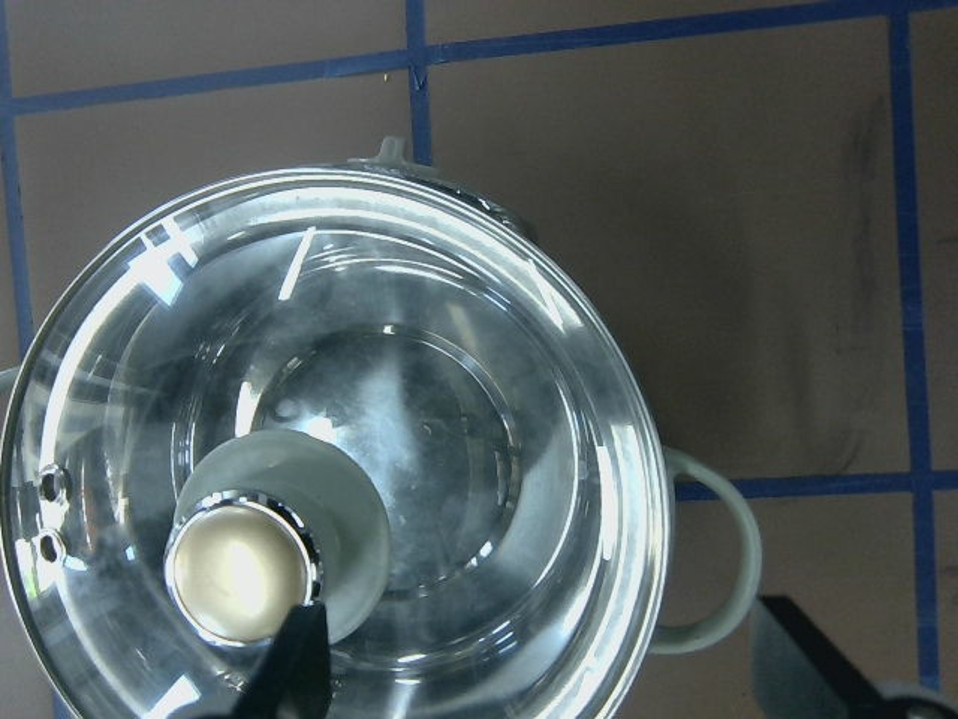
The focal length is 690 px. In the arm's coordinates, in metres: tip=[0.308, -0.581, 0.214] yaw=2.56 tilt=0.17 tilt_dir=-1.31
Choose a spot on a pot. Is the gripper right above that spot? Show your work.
Pot: pixel (324, 385)
Where the gripper would land: (551, 501)
Error right in the image ≈ -0.107 m
Error up in the image ≈ 0.050 m
Image right, in the arm's axes = (cos(yaw), sin(yaw)) = (cos(2.56), sin(2.56)) = (-0.836, 0.549)
Image up, in the arm's axes = (-sin(yaw), cos(yaw)) = (-0.549, -0.836)
Move = error right * image right + error up * image up = -0.107 * (-0.836, 0.549) + 0.050 * (-0.549, -0.836) = (0.062, -0.101) m
Goal = tip + move = (0.308, -0.581) + (0.062, -0.101) = (0.370, -0.682) m
Distance to move = sqrt(0.062^2 + (-0.101)^2) = 0.119 m
Lined up (within 0.02 m)? 0.119 >= 0.02, so no
